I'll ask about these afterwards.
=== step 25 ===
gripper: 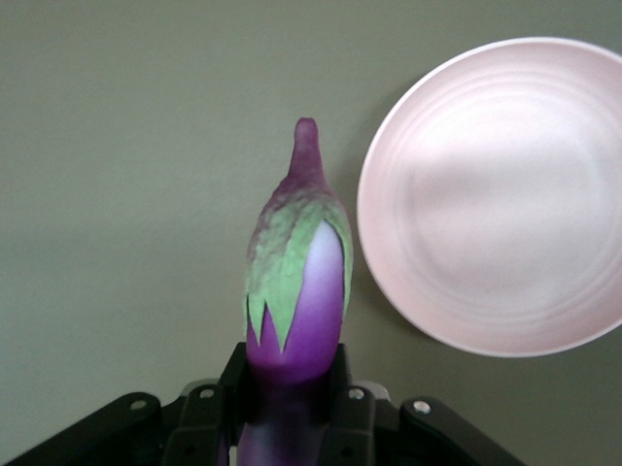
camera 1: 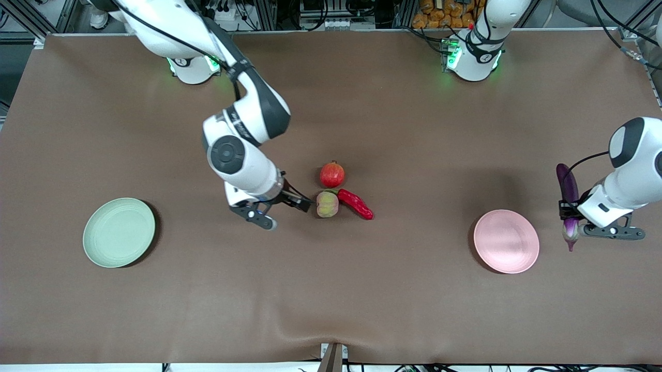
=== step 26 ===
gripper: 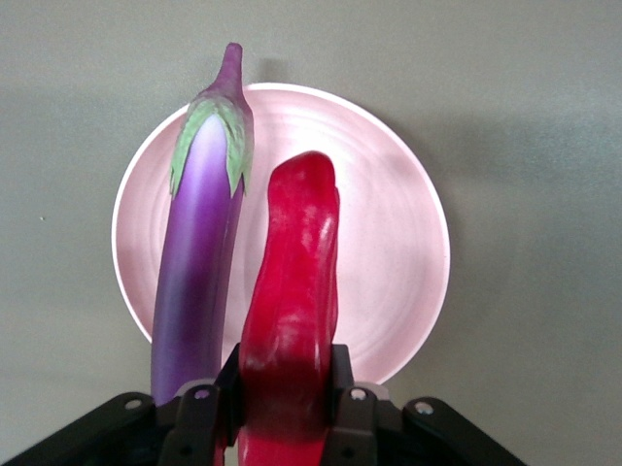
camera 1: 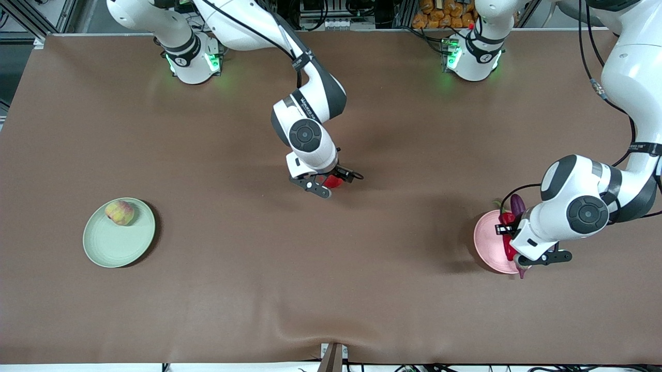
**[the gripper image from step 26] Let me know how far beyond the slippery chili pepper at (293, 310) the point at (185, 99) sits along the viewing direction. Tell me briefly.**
10.0 centimeters behind.

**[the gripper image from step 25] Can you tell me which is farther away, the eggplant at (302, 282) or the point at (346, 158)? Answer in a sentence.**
The point at (346, 158) is farther.

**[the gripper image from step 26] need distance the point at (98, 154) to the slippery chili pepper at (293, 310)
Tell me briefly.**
Just about 19.2 centimeters.

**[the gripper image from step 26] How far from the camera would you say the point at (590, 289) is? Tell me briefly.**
Estimated at 22.8 centimeters.

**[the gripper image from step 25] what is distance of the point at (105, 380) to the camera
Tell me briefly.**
Depth: 31.9 centimeters.

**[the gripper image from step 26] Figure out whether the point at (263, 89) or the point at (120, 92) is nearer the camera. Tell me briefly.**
Should be the point at (263, 89).

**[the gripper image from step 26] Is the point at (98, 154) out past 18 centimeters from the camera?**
Yep

